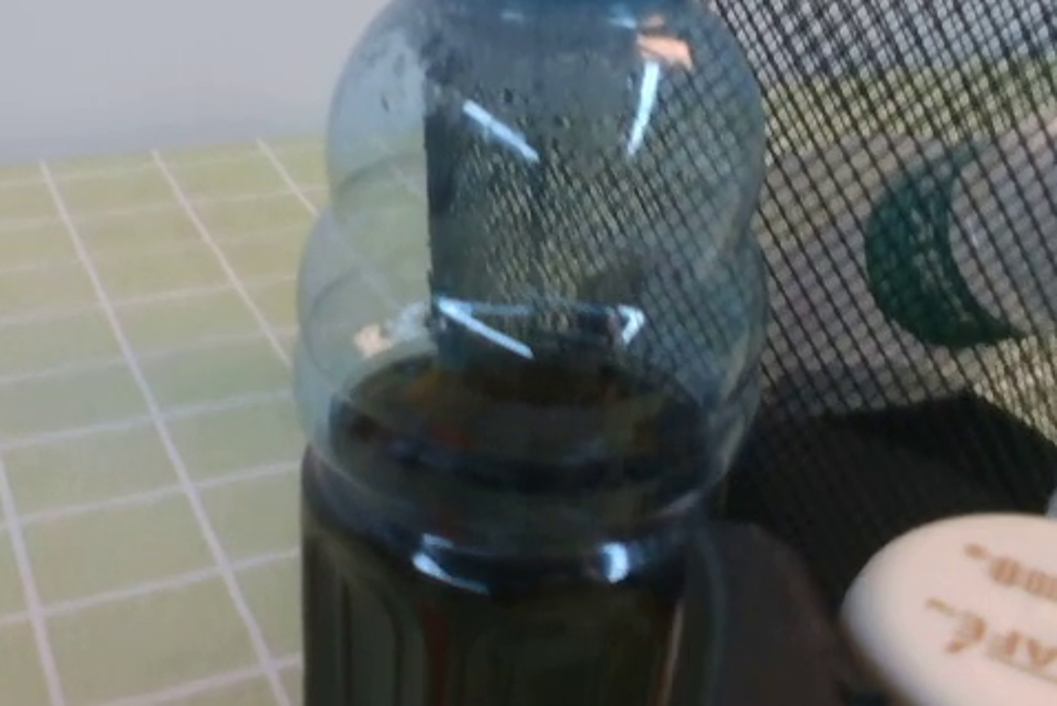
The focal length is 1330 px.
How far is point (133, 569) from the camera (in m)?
0.351
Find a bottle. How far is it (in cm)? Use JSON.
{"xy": [531, 284], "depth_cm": 18.0}
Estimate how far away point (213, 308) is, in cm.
47.9
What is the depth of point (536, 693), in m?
0.200
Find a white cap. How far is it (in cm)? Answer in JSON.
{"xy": [1013, 629], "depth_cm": 9.6}
